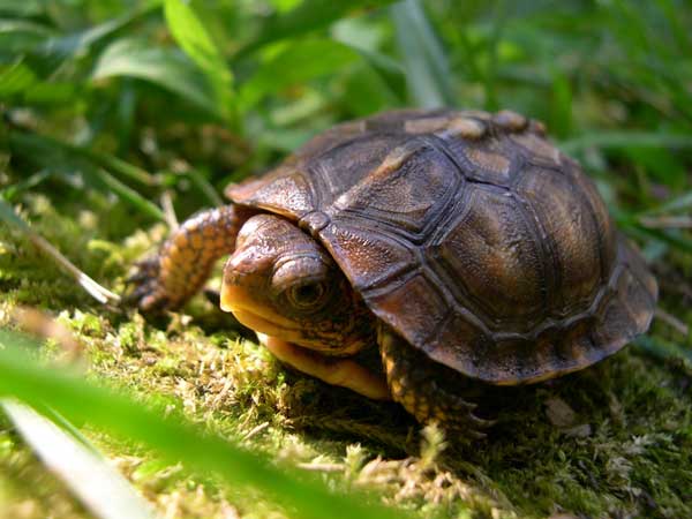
**Question:** What's the depth of the brown shell at (468, 239) in this frame? [mm] Number only.
**Answer:** 110

